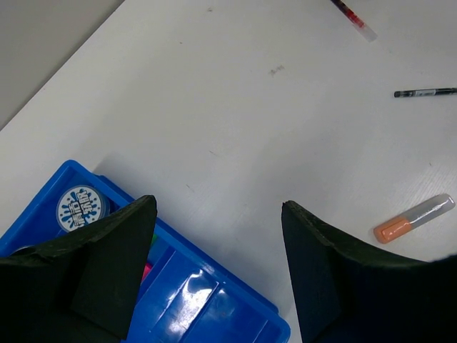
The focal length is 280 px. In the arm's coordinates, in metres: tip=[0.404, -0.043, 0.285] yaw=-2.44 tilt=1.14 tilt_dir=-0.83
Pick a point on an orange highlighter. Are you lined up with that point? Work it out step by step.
Orange highlighter: at (440, 204)
Spot straight below the gripper: (240, 231)
Offset right in the image ≈ 0.286 m
Offset up in the image ≈ 0.039 m
Image right, in the arm's axes = (cos(yaw), sin(yaw)) = (cos(-2.44), sin(-2.44)) = (-0.764, -0.645)
Image up, in the arm's axes = (-sin(yaw), cos(yaw)) = (0.645, -0.764)
Move = offset right × image right + offset up × image up = 0.286 × (-0.764, -0.645) + 0.039 × (0.645, -0.764) = (-0.193, -0.214) m
Goal = tip + move = (0.404, -0.043) + (-0.193, -0.214) = (0.211, -0.257) m
Length of the move = √((-0.193)² + (-0.214)²) = 0.288 m
Lined up (within 0.02 m)? 0.288 ≥ 0.02, so no
